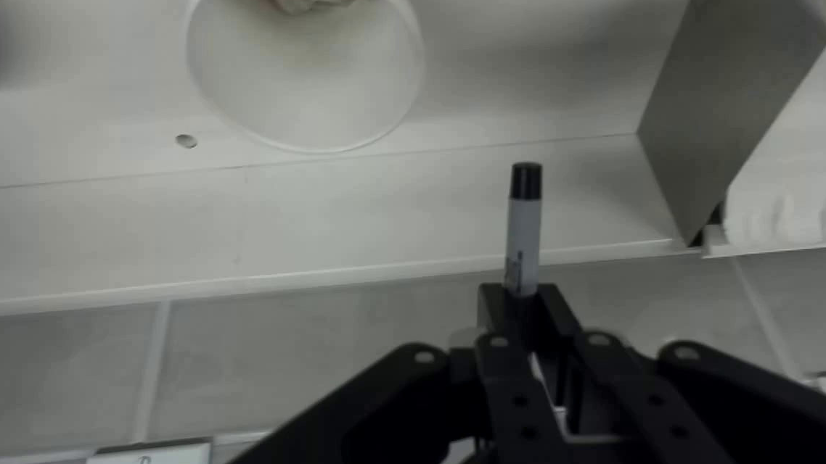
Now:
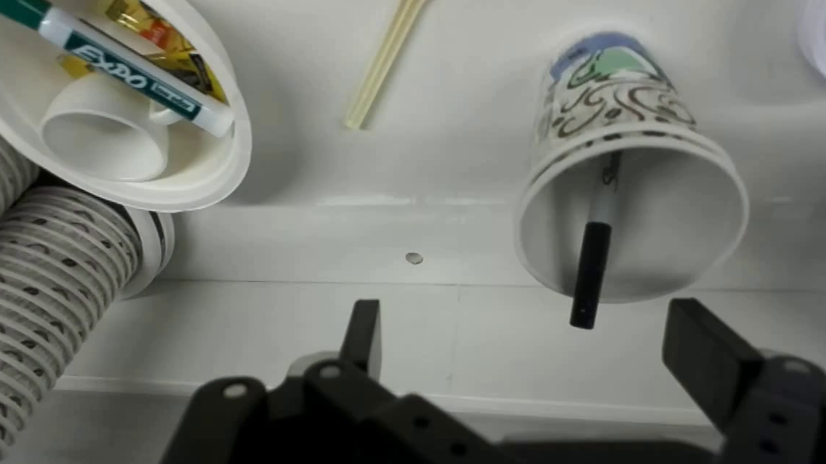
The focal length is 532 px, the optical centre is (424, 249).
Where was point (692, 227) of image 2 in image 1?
[391, 61]
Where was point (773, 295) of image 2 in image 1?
[547, 145]
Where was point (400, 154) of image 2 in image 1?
[122, 13]
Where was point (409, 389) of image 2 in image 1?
[193, 277]
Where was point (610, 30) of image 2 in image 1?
out of view
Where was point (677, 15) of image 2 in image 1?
out of view
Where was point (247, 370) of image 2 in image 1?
[8, 284]
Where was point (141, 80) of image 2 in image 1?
out of view
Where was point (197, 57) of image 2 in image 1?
out of view
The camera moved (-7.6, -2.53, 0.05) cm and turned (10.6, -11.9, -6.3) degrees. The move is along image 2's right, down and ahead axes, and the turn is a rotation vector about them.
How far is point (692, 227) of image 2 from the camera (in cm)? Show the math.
Match in image 1: (391, 61)
Lens distortion: small
With the camera's turn undone = (391, 61) rotated by (-10.6, 11.9, 6.3) degrees = (516, 168)
Parallax in x = 516 − 692 = -176 px
Pixels from centre = 516 − 424 = 92 px
Depth = (focal length × move right − pixels from centre × move ahead) ÷ parallax = (532 × (-7.6) − 92 × 0.05) ÷ (-176) = (-4043.2 − 4.6) ÷ (-176) = -4047.8 ÷ (-176) = 23.0 cm
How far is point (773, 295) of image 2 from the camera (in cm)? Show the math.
Match in image 1: (547, 145)
Lens distortion: small
With the camera's turn undone = (547, 145) rotated by (-10.6, 11.9, 6.3) degrees = (674, 262)
Parallax in x = 674 − 773 = -99 px
Pixels from centre = 674 − 424 = 250 px
Depth = (focal length × move right − pixels from centre × move ahead) ÷ parallax = (532 × (-7.6) − 250 × 0.05) ÷ (-99) = (-4043.2 − 12.5) ÷ (-99) = -4055.7 ÷ (-99) = 41.0 cm
